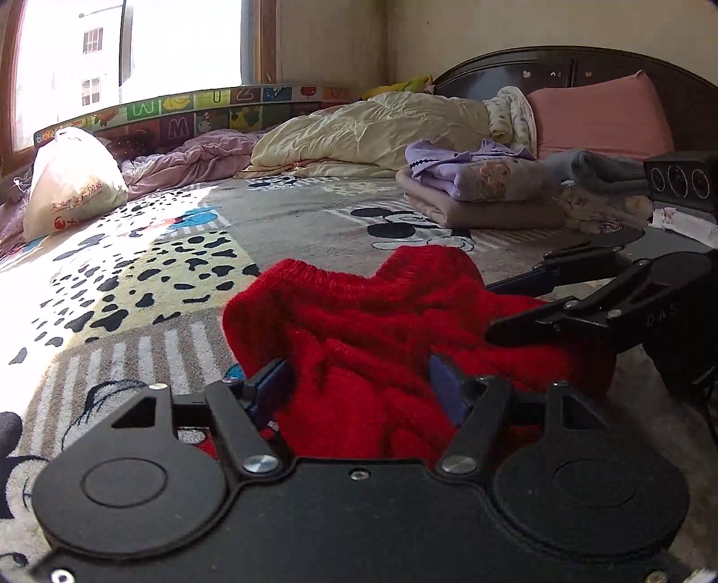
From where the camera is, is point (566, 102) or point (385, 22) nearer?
point (566, 102)

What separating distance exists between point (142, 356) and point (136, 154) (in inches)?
51.82

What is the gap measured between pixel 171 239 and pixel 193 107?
4.063 feet

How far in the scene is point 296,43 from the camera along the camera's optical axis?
143.4cm

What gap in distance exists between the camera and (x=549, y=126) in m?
0.906

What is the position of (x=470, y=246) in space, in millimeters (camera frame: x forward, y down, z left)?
(420, -56, -144)

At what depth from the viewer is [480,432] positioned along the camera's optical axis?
6.8 cm

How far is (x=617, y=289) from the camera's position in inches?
5.10

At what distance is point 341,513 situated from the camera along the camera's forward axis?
0.155 feet

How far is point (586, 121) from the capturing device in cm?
79.9

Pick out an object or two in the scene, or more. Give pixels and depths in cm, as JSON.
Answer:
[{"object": "cartoon-print blanket", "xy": [135, 278], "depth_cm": 33.4}, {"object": "red knitted garment", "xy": [382, 323], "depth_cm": 16.1}]

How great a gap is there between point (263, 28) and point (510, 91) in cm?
128.7

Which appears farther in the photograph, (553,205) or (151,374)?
(553,205)

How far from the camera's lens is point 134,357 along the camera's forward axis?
21.0 cm

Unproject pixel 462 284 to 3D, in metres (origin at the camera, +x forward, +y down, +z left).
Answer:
(0.200, -0.002, -0.063)

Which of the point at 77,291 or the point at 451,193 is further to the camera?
the point at 451,193

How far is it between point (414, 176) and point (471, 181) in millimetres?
134

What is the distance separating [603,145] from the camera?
766mm
